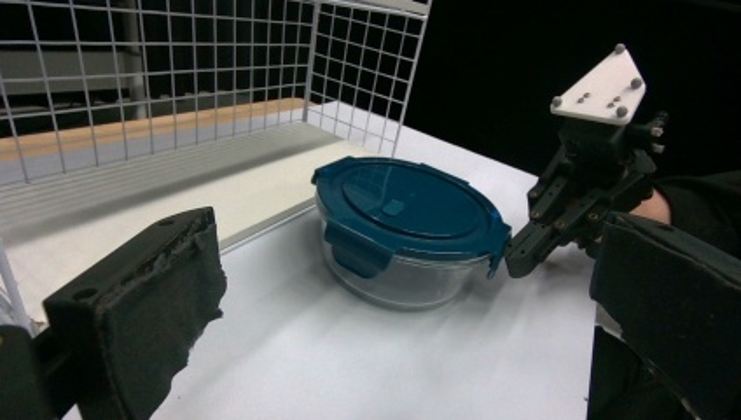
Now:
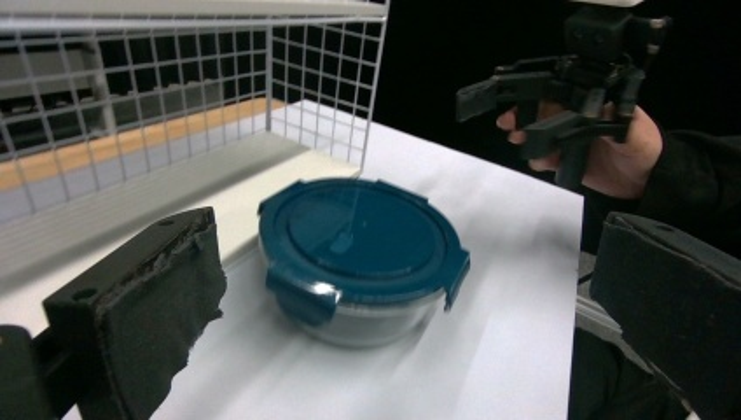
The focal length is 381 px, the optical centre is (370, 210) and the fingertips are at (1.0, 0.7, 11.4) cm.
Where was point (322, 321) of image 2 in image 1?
[376, 271]
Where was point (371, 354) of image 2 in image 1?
[415, 317]
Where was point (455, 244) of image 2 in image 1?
[497, 219]
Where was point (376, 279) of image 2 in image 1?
[427, 237]
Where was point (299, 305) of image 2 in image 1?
[355, 256]
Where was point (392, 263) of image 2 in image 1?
[440, 227]
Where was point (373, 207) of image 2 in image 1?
[419, 183]
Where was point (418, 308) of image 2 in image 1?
[465, 269]
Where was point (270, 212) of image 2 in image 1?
[326, 177]
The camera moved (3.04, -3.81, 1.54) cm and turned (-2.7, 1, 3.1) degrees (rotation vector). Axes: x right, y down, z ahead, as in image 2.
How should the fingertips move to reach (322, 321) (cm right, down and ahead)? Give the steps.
Match in image 1: (376, 271)
Lens distortion: small
With the camera's turn undone = (376, 271) rotated by (2.7, -1, -3.1) degrees = (372, 252)
Disparity in y = 252 − 321 = -69 px
Pixels from centre = 252 − 210 = 42 px
Depth = (focal length × move down − pixels from centre × move ahead) ÷ disparity = (381 × (-3.81) − 42 × 1.54) ÷ (-69) = (-1451.61 − 64.68) ÷ (-69) = -1516.29 ÷ (-69) = 22.0 cm
Right of the camera = (x − centre x) × depth ÷ focal length = (322 − 370) × 22.0 ÷ 381 = -2.8 cm
Down from the camera = (y − centre y) × depth ÷ focal length = (321 − 210) × 22.0 ÷ 381 = 6.4 cm
Offset = (right, down, depth) − fingertips = (-2.8, 6.4, 22.0) − (1.0, 0.7, 11.4) = (-3.8, 5.7, 10.6) cm
Is that point where the fingertips would close? no
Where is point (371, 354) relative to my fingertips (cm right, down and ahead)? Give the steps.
Match in image 1: (415, 317)
Lens distortion: small
With the camera's turn undone = (415, 317) rotated by (2.7, -1, -3.1) degrees = (413, 295)
Disparity in y = 295 − 354 = -59 px
Pixels from centre = 295 − 210 = 85 px
Depth = (focal length × move down − pixels from centre × move ahead) ÷ disparity = (381 × (-3.81) − 85 × 1.54) ÷ (-59) = (-1451.61 − 130.9) ÷ (-59) = -1582.51 ÷ (-59) = 26.8 cm
Right of the camera = (x − centre x) × depth ÷ focal length = (371 − 370) × 26.8 ÷ 381 = 0.1 cm
Down from the camera = (y − centre y) × depth ÷ focal length = (354 − 210) × 26.8 ÷ 381 = 10.1 cm
Offset = (right, down, depth) − fingertips = (0.1, 10.1, 26.8) − (1.0, 0.7, 11.4) = (-0.9, 9.4, 15.4) cm
Is that point where the fingertips would close? no
